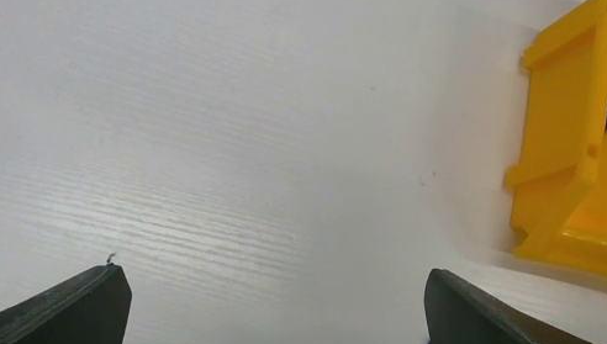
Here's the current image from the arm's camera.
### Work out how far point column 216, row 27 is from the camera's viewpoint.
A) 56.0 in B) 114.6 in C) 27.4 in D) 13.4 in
D

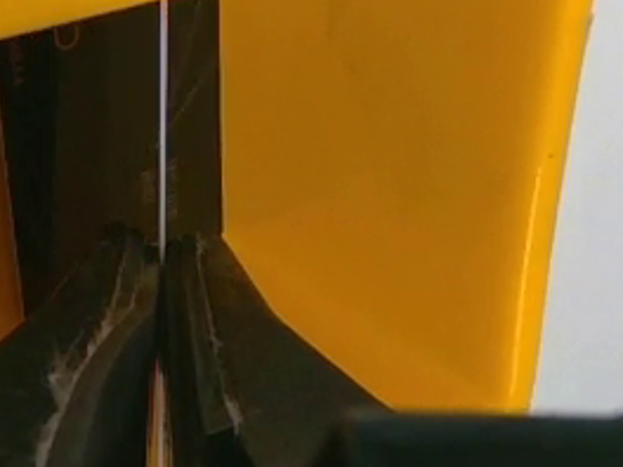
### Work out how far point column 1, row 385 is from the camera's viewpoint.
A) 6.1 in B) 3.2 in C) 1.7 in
B

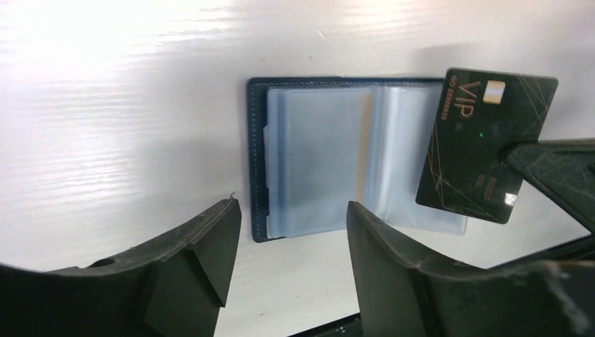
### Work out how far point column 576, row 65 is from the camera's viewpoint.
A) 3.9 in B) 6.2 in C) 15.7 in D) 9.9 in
D

